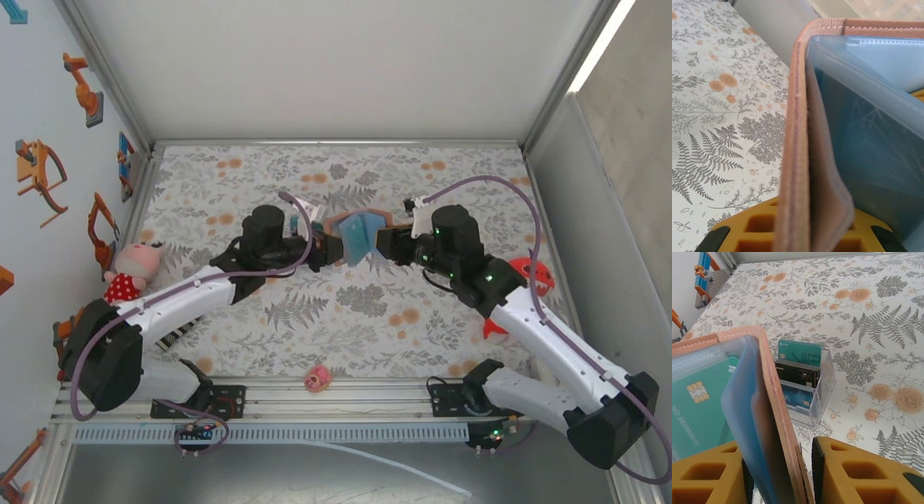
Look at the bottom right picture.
Q: What 3D move, in the hand's own frame, puts the fingertips on the teal credit card at [691, 407]?
A: Travel 0.046 m to the left, 0.005 m up and 0.022 m forward.
